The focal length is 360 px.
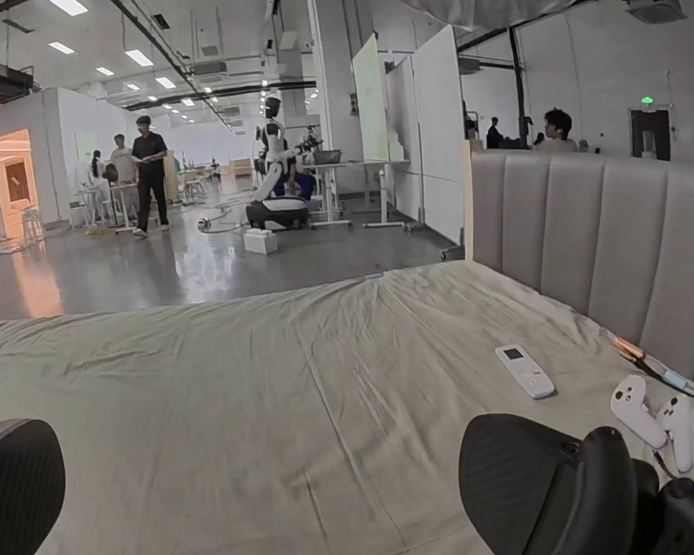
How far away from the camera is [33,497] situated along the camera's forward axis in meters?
0.051

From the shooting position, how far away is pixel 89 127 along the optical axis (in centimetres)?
536.7

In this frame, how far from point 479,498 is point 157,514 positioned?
41.1 cm

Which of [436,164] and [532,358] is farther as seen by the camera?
[436,164]

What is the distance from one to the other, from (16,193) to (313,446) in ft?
26.244

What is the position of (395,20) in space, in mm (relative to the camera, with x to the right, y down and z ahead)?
(1149, -4591, 5404)

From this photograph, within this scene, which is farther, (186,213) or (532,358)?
(186,213)

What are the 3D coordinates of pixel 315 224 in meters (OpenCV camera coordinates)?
(-0.365, -0.613, 4.116)

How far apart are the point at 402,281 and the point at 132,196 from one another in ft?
18.432

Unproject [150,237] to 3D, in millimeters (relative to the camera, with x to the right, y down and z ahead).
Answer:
(-2654, -530, 4292)

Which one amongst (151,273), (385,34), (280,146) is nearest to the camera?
(151,273)

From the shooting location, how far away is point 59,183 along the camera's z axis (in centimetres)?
499.4

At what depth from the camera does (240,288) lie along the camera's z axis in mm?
2427

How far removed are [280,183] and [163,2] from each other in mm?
4783

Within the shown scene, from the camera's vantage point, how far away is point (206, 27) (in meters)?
5.582

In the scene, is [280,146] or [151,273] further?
[280,146]

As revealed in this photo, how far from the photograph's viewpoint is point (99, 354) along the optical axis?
0.649m

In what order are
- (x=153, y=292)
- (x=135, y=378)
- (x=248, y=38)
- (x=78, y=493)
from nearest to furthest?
(x=78, y=493) < (x=135, y=378) < (x=153, y=292) < (x=248, y=38)

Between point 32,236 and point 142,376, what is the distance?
655.5cm

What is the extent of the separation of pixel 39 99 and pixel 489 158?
769.8cm

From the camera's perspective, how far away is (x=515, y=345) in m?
0.656

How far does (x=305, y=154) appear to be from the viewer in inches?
161.11

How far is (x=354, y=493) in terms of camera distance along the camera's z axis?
38.1 cm
